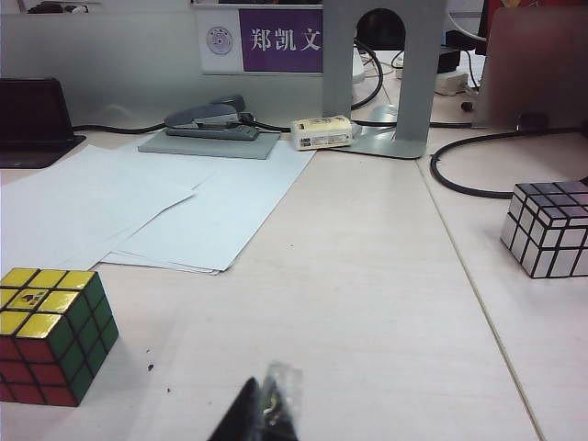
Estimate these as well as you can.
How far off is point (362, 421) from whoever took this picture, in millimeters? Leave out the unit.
236
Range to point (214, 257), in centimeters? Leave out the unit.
36.6
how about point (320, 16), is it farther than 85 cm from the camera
no
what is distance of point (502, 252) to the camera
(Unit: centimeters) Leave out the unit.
36.7
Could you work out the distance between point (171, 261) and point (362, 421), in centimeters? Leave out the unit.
20.9
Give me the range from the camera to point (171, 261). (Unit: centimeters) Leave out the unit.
36.4
